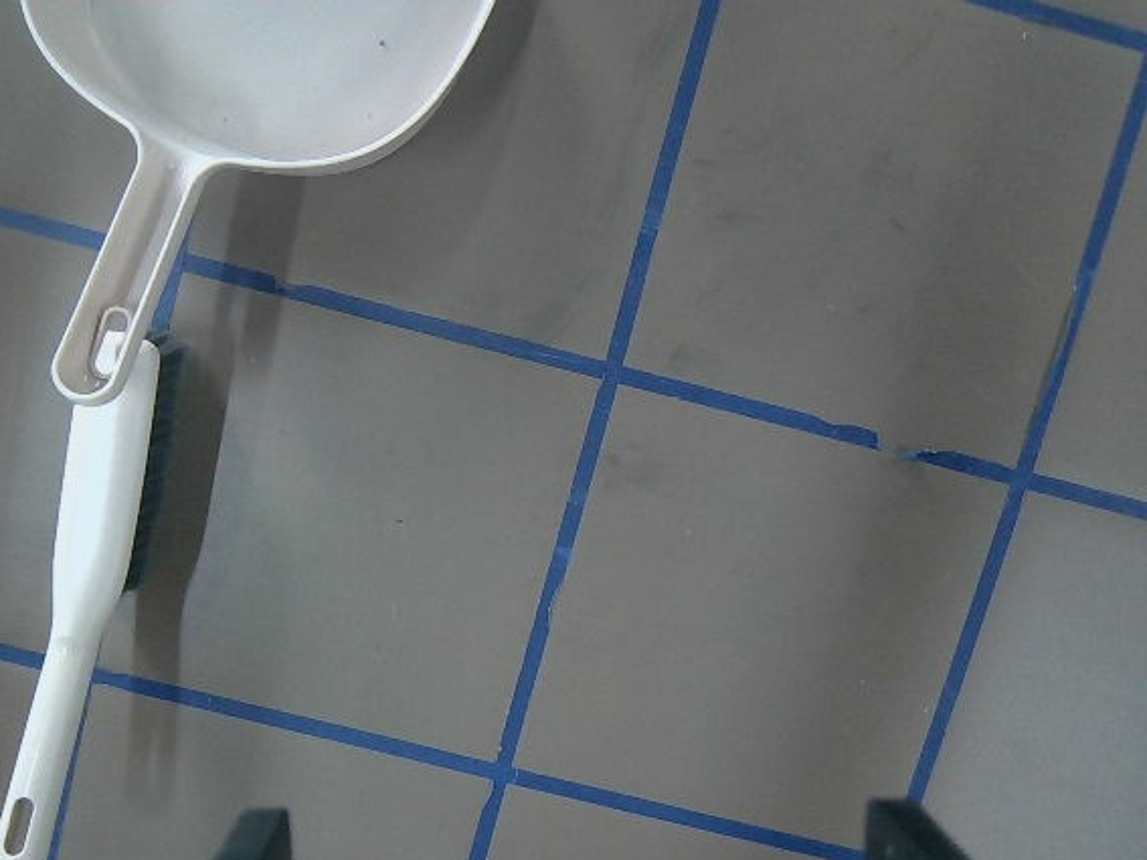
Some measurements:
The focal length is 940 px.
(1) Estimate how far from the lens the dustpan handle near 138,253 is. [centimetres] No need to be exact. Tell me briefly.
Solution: The dustpan handle near 138,253 is at a depth of 44 cm.
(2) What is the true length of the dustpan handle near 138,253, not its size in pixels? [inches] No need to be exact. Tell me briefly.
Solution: Measured along its longest side, the dustpan handle near 138,253 is about 5 in.
